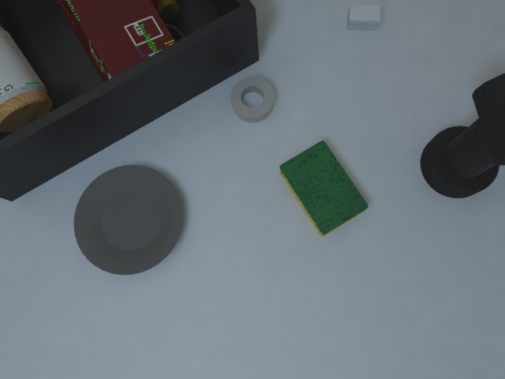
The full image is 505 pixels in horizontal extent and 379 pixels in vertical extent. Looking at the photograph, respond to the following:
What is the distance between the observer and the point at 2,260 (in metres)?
0.60

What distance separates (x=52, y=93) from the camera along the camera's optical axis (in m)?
0.65

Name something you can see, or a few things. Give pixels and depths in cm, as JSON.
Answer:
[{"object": "sponge", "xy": [323, 188], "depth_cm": 56.8}]

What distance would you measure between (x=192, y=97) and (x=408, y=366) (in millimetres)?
452

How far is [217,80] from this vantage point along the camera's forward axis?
63.0 centimetres

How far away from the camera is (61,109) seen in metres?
0.51

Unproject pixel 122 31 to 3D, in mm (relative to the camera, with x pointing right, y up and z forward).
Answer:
(-159, 194, 544)

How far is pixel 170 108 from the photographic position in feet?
2.06

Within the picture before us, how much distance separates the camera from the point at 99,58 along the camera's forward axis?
0.53m

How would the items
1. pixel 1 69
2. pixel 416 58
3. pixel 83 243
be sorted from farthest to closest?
pixel 416 58 → pixel 83 243 → pixel 1 69

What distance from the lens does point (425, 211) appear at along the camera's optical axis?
22.92 inches

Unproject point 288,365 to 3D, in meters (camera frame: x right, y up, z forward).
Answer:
(0.044, -0.218, 0.548)

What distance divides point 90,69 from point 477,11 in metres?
0.57

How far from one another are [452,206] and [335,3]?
33.7cm

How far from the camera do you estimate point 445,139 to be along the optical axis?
567 mm

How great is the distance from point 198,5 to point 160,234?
0.35 m

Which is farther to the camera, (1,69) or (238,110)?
(238,110)

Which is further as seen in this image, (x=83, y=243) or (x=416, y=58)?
(x=416, y=58)
